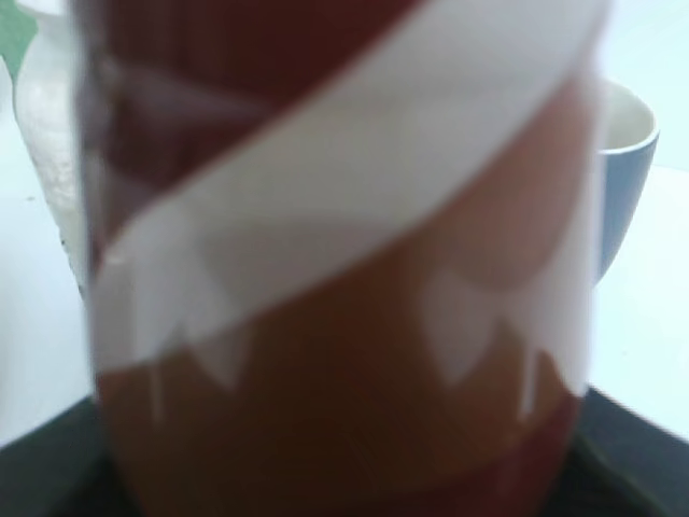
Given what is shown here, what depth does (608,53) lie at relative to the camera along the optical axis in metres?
0.296

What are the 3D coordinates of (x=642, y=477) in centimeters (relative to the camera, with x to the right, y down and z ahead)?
(3.3, 2.7, 6.0)

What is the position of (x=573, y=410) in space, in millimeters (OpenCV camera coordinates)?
(34, 25, 79)

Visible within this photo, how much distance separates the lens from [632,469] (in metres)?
0.062

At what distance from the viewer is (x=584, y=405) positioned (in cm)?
8.0

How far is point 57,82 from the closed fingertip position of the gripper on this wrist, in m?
0.094

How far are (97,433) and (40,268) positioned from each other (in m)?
0.182

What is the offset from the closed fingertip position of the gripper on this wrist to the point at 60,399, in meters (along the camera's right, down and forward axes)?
(-0.097, 0.030, 0.062)

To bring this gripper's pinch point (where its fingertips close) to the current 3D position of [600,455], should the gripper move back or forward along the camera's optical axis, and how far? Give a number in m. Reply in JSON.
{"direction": "back", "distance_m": 0.055}

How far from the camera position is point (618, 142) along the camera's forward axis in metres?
0.208

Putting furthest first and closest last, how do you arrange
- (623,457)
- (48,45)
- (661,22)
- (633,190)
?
(661,22) → (633,190) → (48,45) → (623,457)

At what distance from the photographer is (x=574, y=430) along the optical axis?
0.072m

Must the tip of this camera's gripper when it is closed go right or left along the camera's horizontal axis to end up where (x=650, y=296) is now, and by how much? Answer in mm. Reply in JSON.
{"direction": "right", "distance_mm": 141}

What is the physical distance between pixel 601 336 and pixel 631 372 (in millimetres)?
18

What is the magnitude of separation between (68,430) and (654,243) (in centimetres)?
28.2

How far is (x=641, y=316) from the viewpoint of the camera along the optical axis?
0.236 metres

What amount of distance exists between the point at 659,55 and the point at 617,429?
11.27 inches

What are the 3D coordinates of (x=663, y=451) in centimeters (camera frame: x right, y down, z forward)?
(4.0, 2.7, 6.6)

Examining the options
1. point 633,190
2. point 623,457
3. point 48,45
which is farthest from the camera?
point 633,190

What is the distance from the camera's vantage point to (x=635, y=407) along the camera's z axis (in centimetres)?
20.1

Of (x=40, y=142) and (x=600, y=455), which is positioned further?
(x=40, y=142)

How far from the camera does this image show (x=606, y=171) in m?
0.180

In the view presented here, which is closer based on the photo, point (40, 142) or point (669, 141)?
point (40, 142)

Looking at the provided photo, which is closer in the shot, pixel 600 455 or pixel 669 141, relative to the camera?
pixel 600 455

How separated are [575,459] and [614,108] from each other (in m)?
0.186

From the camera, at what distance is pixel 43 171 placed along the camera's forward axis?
13.6 centimetres
